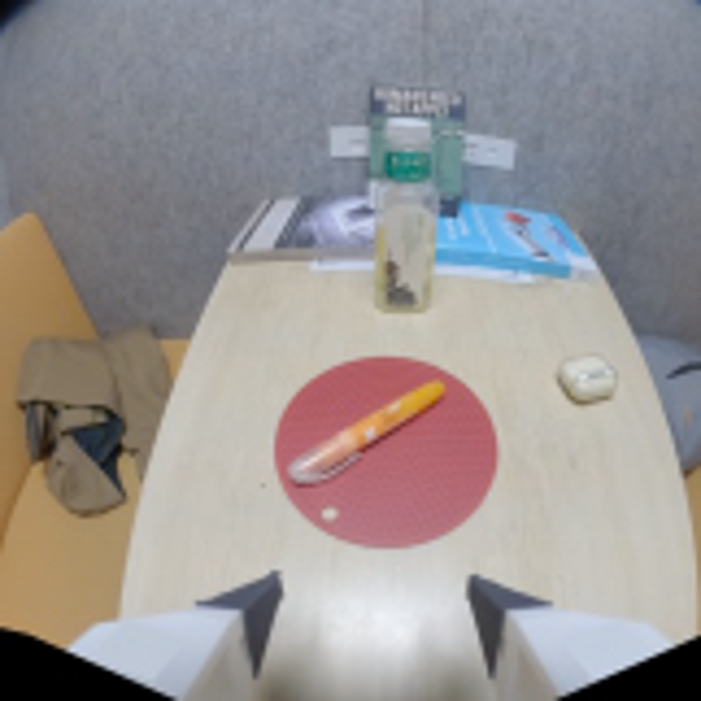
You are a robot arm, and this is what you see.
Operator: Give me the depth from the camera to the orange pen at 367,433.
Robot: About 27.0 cm.
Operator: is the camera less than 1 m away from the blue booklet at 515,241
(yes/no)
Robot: Yes.
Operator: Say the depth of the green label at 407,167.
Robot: About 30.2 cm.
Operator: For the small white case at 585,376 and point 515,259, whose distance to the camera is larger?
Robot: Point 515,259.
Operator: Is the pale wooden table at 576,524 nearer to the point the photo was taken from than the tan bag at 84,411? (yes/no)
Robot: Yes.
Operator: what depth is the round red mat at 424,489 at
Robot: About 25.2 cm.
